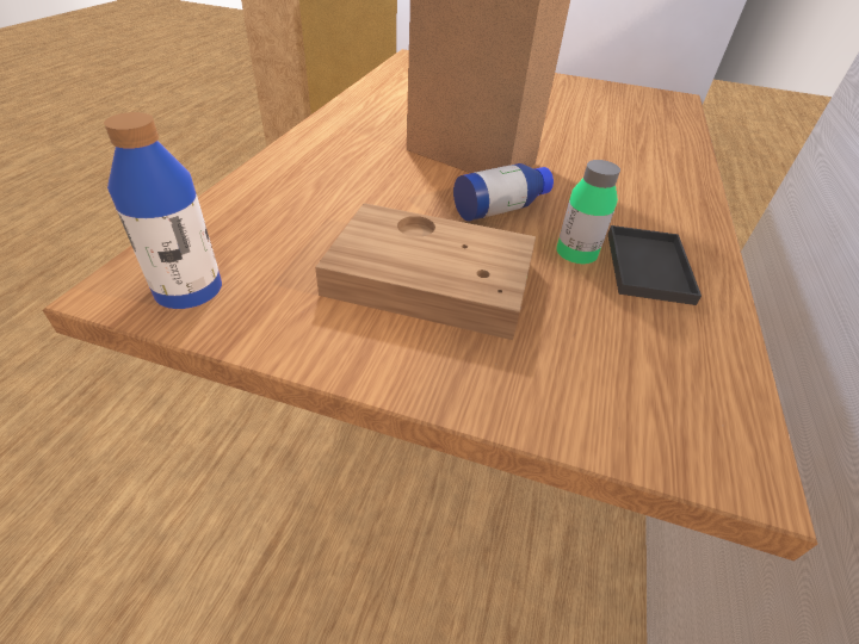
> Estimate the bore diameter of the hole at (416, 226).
3.6 cm
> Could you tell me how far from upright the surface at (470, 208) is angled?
1 deg
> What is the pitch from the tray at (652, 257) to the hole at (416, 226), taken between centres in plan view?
23.6 cm
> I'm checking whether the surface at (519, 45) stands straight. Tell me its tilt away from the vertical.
0 deg
